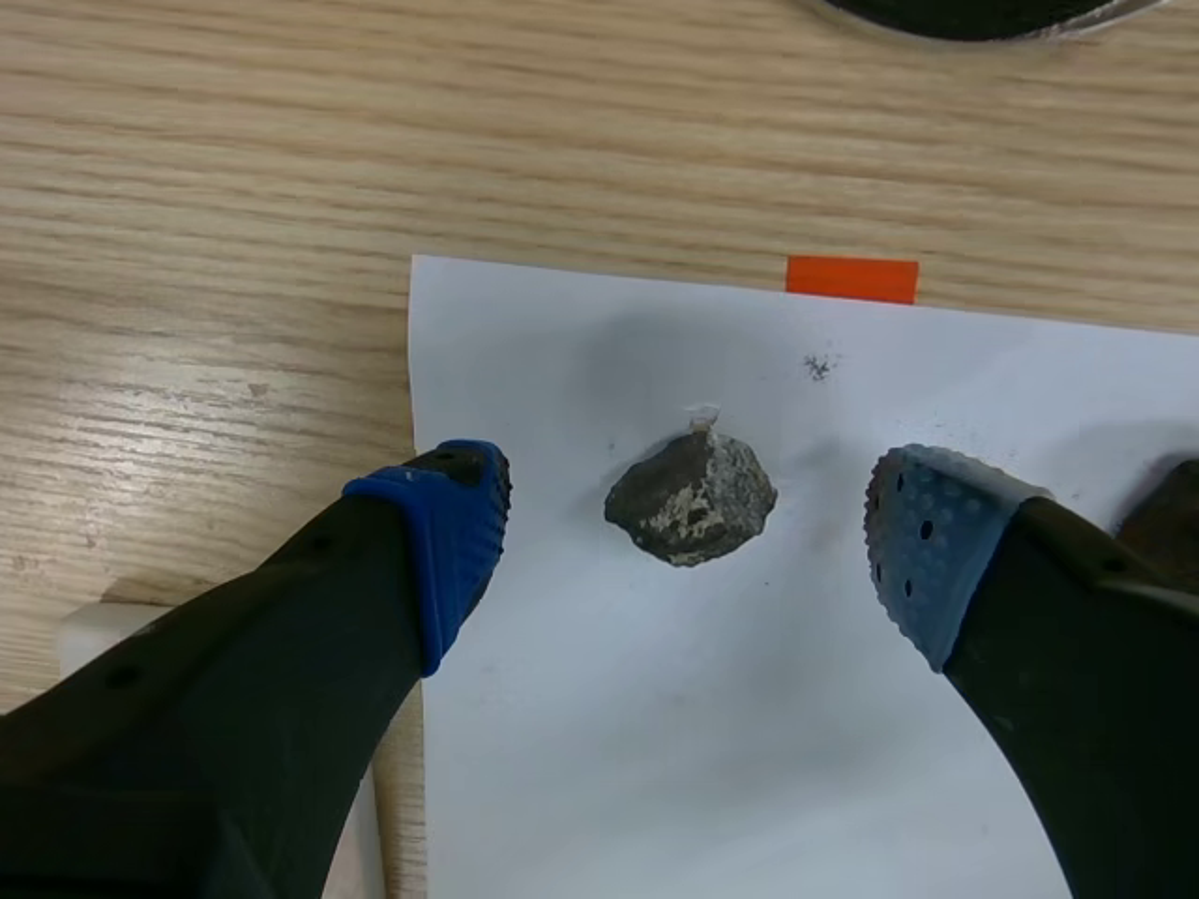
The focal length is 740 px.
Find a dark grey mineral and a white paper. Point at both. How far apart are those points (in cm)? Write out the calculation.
Dark grey mineral: at (688, 504), depth ≈ 12.2 cm
White paper: at (722, 729), depth ≈ 15.7 cm
Difference in the image plane ≈ 5.1 cm
Depth difference = 15.7 - 12.2 = 3.5 cm
Distance = sqrt(difference in the image plane^2 + depth difference^2) = sqrt(5.1^2 + 3.5^2) = 6.2 cm
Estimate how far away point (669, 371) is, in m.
0.125
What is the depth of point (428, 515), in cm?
10.0
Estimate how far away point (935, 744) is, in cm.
15.4
